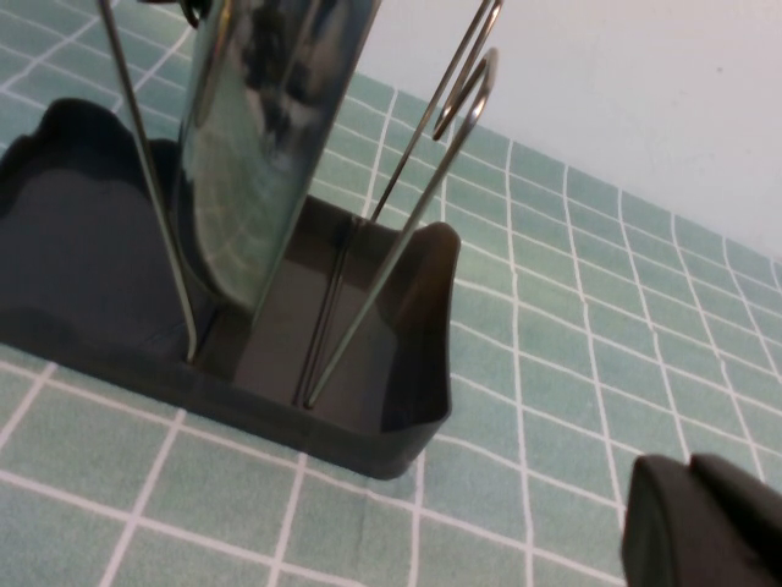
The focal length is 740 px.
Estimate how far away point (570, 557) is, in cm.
31.5
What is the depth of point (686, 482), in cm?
10.4
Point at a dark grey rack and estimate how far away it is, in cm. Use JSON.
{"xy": [75, 246], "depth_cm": 32.2}
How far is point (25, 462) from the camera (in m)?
0.243
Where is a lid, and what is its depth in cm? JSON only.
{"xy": [263, 147], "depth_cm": 19.1}
